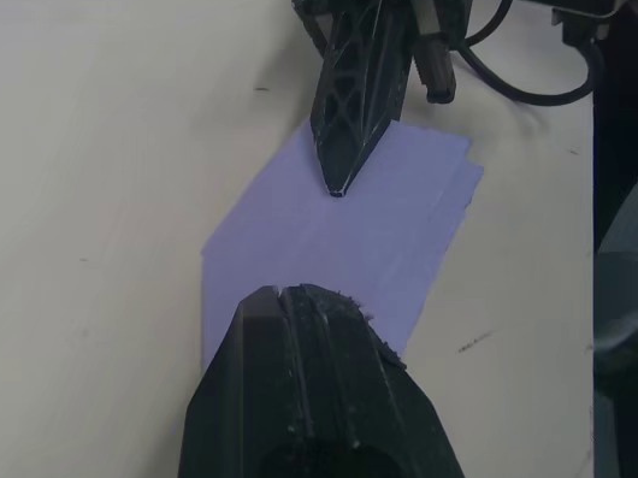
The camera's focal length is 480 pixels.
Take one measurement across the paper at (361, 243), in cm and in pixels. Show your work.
Actual size: about 8.4 cm
Opposite edges: (206, 246), (449, 242)
Size in pixels = sqrt((449 - 206)^2 + (246 - 242)^2) = 243 px
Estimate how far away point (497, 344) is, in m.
0.164
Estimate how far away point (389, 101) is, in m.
0.167
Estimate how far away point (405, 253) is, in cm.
14.1
